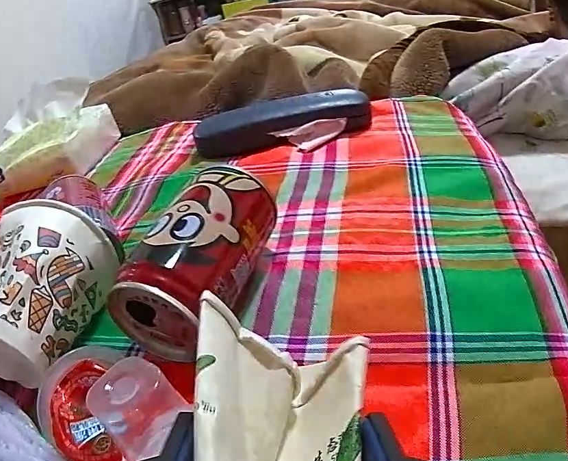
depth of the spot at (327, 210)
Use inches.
9.9 inches
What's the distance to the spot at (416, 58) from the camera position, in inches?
19.3 inches
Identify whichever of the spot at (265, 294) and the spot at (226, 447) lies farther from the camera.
The spot at (265, 294)
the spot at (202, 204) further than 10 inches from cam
Nope
